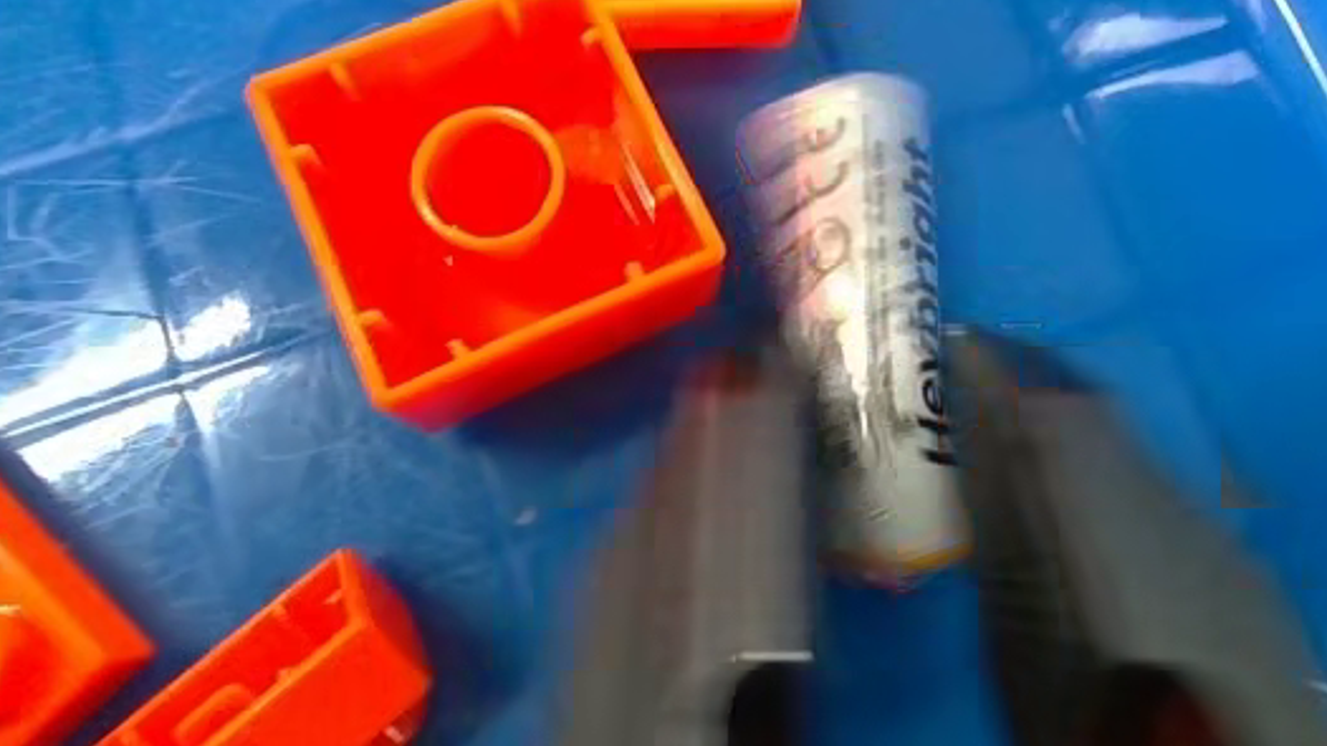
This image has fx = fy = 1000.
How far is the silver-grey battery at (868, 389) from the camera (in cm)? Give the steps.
Physical size ≈ 5.3 cm
Edges: (825, 82), (896, 580)
Size in pixels = √((896 - 825)² + (580 - 82)²) = 503 px
Distance from the camera = focal length × physical size / size in pixels = 1000 × 5.3 / 503 = 10.5 cm
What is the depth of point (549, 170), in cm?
10.6
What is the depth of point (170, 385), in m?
0.12
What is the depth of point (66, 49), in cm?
12.8
